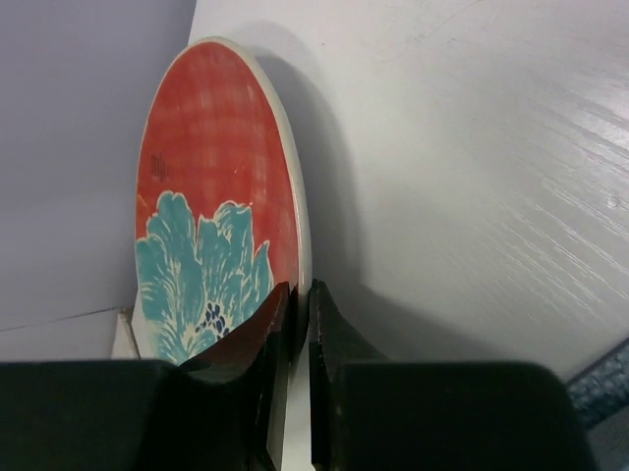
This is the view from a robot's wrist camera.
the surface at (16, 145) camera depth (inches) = 11.9
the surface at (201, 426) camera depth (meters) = 0.049
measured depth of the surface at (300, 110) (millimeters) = 174
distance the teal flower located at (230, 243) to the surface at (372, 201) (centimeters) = 9.6
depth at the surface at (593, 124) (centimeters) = 8.7
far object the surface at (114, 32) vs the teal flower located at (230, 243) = surface at (114, 32)
